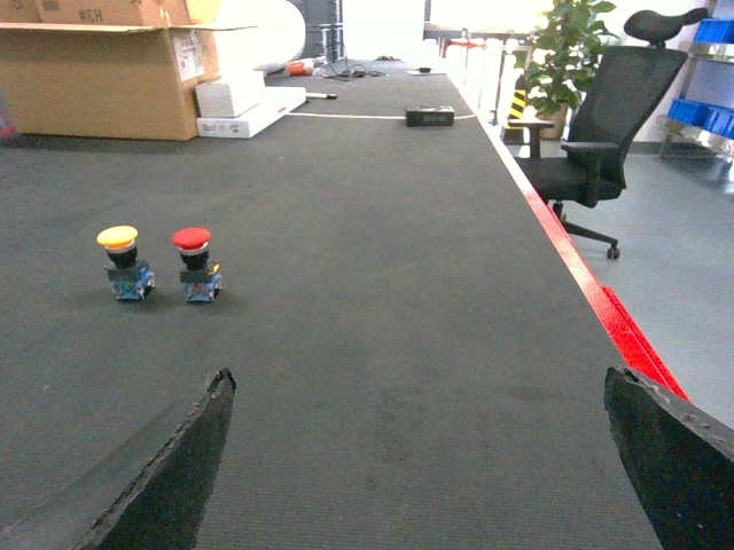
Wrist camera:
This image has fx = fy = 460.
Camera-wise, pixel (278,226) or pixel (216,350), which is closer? pixel (216,350)
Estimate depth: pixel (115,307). roughly 20.0 inches
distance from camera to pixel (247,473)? roughly 13.0 inches
